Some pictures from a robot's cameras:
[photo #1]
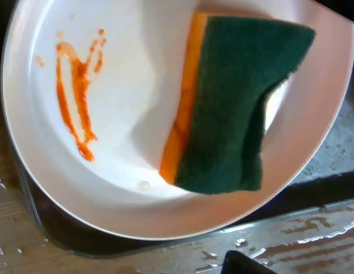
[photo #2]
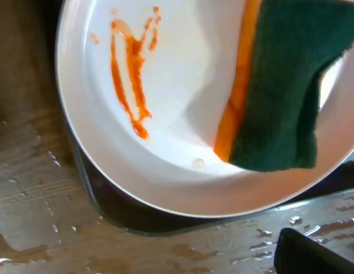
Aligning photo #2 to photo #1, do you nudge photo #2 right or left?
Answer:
left
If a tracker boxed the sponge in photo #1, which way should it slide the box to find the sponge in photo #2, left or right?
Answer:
right
